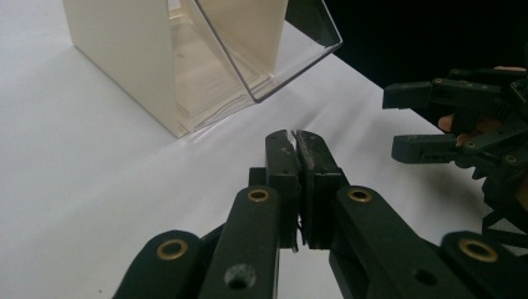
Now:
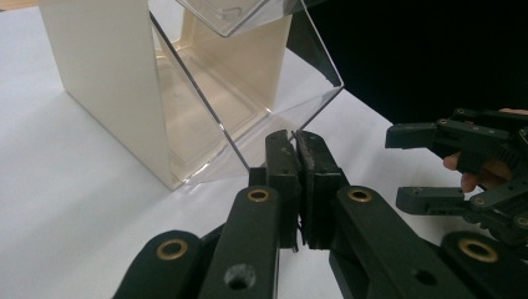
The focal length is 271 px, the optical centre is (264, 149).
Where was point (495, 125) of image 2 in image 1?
[487, 81]
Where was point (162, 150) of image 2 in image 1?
[169, 91]
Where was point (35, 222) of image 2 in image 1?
[48, 157]
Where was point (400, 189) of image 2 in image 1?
[395, 138]
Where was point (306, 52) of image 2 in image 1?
[307, 12]
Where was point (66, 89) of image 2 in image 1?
[75, 44]
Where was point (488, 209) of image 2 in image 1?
[479, 152]
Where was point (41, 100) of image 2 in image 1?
[50, 52]
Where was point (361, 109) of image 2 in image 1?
[360, 80]
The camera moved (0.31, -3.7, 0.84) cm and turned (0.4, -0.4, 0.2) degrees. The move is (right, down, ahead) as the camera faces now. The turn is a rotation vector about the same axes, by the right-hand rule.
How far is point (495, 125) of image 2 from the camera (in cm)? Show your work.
In image 1: (487, 81)
Lens distortion: small
Without the rotation = (487, 81) rotated by (-0.4, 0.4, -0.2) degrees = (490, 82)
Shift in y = 82 - 125 = -43 px
Pixels from centre = 82 - 149 = -67 px
Depth = (focal length * move down - pixels from centre * move ahead) / shift = (271 * (-3.7) - (-67) * 0.84) / (-43) = (-1002.7 - (-56.28)) / (-43) = -946.42 / (-43) = 22.0 cm
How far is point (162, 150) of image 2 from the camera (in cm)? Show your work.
In image 1: (169, 91)
Lens distortion: small
Without the rotation = (169, 91) rotated by (-0.4, 0.4, -0.2) degrees = (171, 93)
Shift in y = 93 - 150 = -57 px
Pixels from centre = 93 - 149 = -56 px
Depth = (focal length * move down - pixels from centre * move ahead) / shift = (271 * (-3.7) - (-56) * 0.84) / (-57) = (-1002.7 - (-47.04)) / (-57) = -955.66 / (-57) = 16.8 cm
